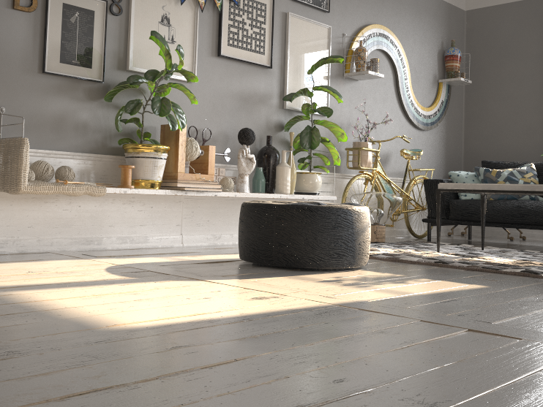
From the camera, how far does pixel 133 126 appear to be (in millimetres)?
4197

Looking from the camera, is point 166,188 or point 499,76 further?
point 499,76

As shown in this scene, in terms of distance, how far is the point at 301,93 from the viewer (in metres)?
5.16

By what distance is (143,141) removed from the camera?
426 centimetres

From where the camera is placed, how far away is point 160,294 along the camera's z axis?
2385 millimetres

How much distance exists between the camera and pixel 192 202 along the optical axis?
460 cm

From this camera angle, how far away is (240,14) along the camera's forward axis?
15.9ft

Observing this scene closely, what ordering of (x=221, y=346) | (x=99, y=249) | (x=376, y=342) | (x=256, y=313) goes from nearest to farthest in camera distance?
1. (x=221, y=346)
2. (x=376, y=342)
3. (x=256, y=313)
4. (x=99, y=249)

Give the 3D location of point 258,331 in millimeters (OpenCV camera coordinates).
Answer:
(-37, 357, 1840)

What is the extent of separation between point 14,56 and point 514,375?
312cm

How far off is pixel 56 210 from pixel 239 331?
92.0 inches

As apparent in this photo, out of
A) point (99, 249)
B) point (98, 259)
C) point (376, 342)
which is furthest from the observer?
point (99, 249)

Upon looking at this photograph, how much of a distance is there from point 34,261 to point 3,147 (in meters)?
0.70

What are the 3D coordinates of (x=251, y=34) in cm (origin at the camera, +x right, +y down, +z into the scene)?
(-16, -131, 496)

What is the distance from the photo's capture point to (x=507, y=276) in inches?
138

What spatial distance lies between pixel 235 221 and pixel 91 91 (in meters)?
1.54

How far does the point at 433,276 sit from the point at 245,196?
1.63 meters

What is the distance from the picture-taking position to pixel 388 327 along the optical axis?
77.8 inches

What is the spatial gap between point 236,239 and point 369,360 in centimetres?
340

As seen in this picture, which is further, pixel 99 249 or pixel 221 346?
pixel 99 249

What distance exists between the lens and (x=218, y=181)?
15.3ft

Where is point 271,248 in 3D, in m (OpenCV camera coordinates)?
(0.00, 0.23, 3.36)

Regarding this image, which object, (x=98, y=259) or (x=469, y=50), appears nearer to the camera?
(x=98, y=259)
